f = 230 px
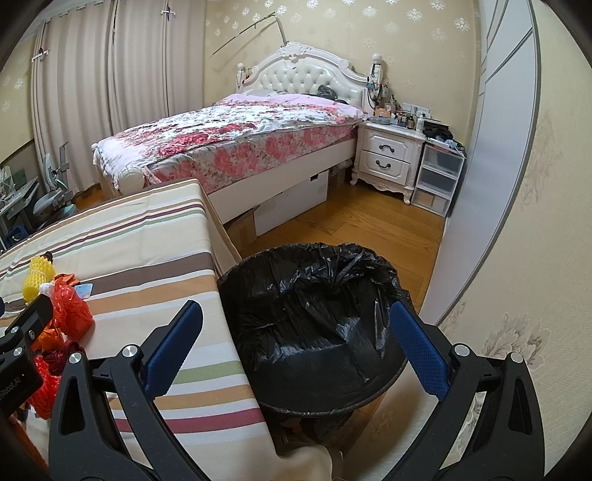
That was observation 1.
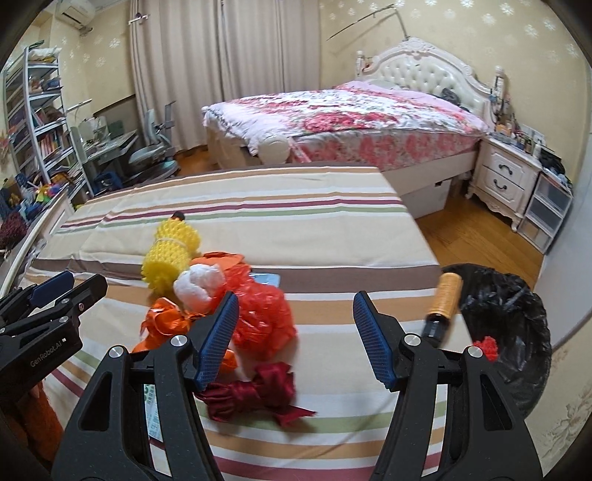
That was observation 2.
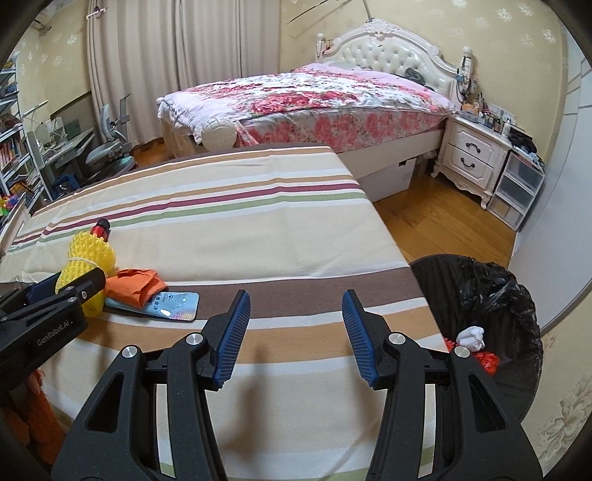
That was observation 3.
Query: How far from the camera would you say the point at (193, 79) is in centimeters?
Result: Roughly 198.5 centimeters
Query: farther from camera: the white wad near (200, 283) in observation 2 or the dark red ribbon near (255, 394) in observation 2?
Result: The white wad
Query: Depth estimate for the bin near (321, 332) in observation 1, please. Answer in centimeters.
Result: Roughly 33.0 centimeters
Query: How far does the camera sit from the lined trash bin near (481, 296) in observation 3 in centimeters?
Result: Roughly 23.6 centimeters
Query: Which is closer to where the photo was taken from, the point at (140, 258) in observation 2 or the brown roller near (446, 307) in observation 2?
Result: The brown roller near (446, 307) in observation 2
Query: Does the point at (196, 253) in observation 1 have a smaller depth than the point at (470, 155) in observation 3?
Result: Yes
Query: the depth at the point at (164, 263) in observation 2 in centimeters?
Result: Roughly 18.2 centimeters
